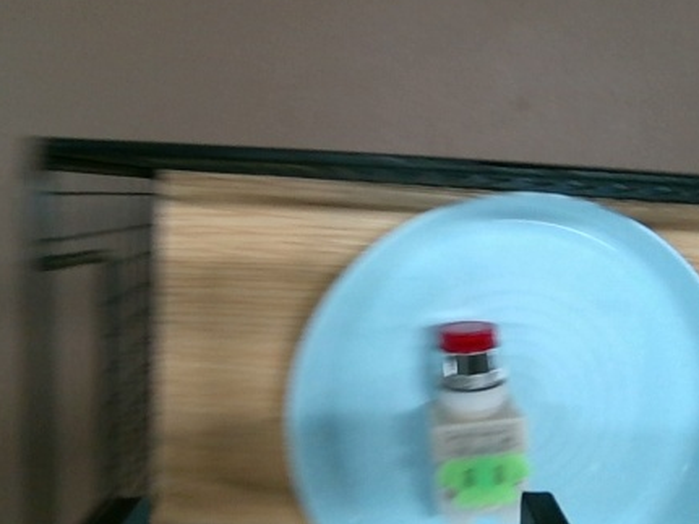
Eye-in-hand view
The camera sees the pale blue plate at (x=617, y=347) at a depth of 0.273 m.
The object referred to as the red button at (x=472, y=417) is roughly 0.083 m long.
Measured across, the red button at (x=472, y=417) comes to 0.038 m.
Taking depth into account, the pale blue plate at (x=617, y=347) and the red button at (x=472, y=417) are 0.071 m apart.
The red button at (x=472, y=417) is at a depth of 0.266 m.
